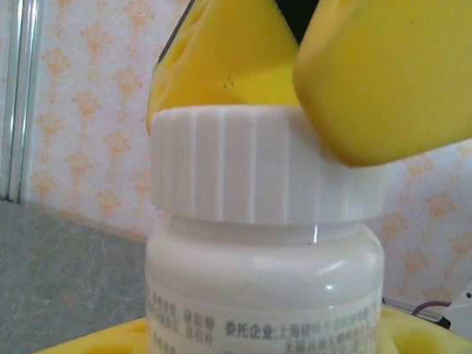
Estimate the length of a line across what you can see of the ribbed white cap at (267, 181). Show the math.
True span ≈ 1.6 cm
Opposite edges: (267, 224), (269, 106)
Span in pixels = sqrt((269 - 267)^2 + (224 - 106)^2) = 118 px
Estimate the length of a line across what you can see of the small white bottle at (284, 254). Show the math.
True span ≈ 4.1 cm
Opposite edges: (147, 251), (383, 257)
Span in pixels = sqrt((383 - 147)^2 + (257 - 251)^2) = 236 px
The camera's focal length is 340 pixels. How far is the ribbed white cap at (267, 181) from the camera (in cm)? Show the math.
Distance from the camera = focal length * true span / span in pixels = 340 * 1.6 / 118 = 4.6 cm
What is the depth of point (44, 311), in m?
0.43
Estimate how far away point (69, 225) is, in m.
0.64
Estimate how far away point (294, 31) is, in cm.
10.3
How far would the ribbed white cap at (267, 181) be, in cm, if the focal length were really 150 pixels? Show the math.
Distance from the camera = focal length * true span / span in pixels = 150 * 1.6 / 118 = 2.0 cm
